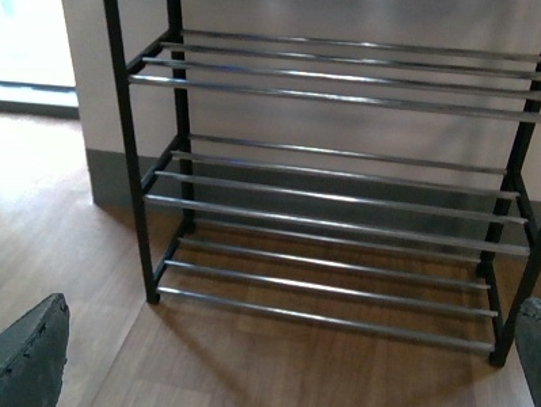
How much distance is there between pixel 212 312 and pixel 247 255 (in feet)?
0.431

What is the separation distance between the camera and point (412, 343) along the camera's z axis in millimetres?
771

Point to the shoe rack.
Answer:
[357, 83]

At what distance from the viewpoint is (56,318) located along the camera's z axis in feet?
0.297

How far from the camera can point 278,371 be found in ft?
2.379

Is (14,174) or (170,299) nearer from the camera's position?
(170,299)

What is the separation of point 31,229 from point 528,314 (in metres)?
1.004

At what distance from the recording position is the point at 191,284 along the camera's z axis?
33.52 inches

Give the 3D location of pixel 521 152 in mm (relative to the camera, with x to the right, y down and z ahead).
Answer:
(350, -71, 764)

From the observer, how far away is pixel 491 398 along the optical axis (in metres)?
0.698

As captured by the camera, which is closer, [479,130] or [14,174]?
[479,130]

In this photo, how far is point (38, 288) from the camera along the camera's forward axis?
84.9 centimetres

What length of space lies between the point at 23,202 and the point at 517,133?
886 mm

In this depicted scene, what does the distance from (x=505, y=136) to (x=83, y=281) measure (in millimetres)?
681

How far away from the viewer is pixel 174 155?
0.835 meters

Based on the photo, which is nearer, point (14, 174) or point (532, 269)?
point (532, 269)

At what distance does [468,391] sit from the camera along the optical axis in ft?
2.319

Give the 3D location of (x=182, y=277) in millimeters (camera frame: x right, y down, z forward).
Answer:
(-141, 118, 862)
